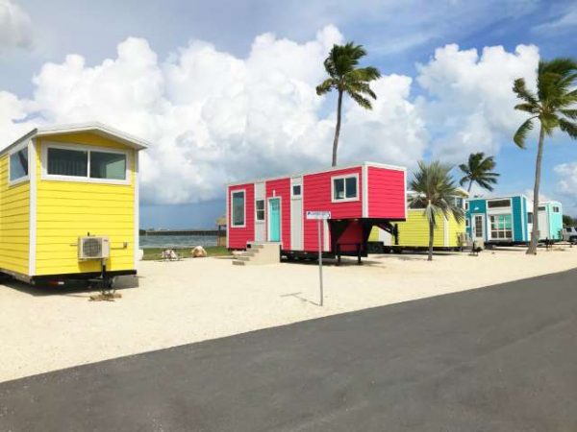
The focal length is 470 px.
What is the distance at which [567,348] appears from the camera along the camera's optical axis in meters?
6.05

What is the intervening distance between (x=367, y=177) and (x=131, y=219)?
9009 millimetres

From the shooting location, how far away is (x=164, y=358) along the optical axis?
5.74 meters

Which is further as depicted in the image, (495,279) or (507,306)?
(495,279)

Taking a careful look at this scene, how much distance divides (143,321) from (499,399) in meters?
5.79

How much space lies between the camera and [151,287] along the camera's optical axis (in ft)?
41.2

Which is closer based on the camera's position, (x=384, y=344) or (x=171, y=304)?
(x=384, y=344)

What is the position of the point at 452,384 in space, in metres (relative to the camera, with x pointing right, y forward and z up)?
(1.66, 4.74, -1.71)

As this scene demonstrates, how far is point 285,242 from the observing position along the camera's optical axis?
2100 centimetres

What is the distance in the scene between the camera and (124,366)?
17.8 feet

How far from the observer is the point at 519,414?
3.99m

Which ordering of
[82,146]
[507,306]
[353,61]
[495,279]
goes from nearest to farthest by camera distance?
[507,306] < [82,146] < [495,279] < [353,61]

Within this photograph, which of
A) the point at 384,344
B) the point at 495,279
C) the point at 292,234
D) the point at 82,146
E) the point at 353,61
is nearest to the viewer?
the point at 384,344

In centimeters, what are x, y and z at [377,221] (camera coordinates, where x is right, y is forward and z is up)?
(353, 1861, -21)

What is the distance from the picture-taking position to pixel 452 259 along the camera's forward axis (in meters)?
23.9

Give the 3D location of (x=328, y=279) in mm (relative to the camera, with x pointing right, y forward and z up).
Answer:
(1200, 14102, -1923)

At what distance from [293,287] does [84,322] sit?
18.7 ft

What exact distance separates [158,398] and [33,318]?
5.14 meters

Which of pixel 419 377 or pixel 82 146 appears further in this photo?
pixel 82 146

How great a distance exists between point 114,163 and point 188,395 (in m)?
8.70

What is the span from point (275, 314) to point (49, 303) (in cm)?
492

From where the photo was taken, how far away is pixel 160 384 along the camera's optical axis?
4785 mm

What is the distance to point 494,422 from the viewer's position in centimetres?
383
